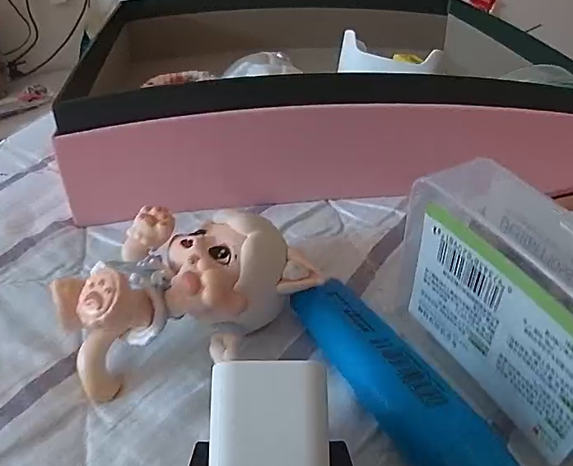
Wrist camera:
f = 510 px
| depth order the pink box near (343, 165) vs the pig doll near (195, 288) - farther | pink box |
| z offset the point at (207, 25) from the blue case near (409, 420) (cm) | 27 |
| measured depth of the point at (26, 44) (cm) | 119 |
